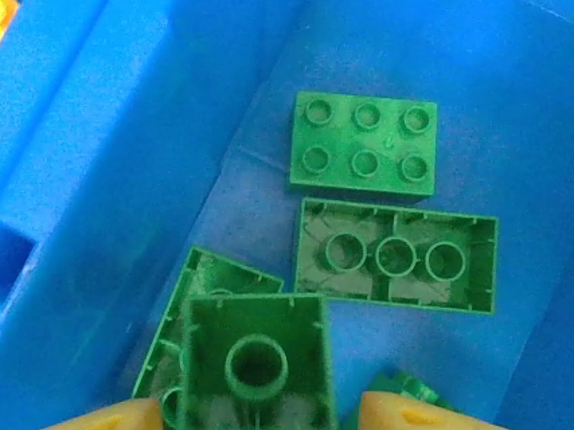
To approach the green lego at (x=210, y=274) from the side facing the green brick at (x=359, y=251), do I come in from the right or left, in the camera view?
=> Right.
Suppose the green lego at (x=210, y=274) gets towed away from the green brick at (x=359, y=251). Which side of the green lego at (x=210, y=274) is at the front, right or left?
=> Left.
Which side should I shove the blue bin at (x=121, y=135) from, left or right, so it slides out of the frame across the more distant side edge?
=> Left.
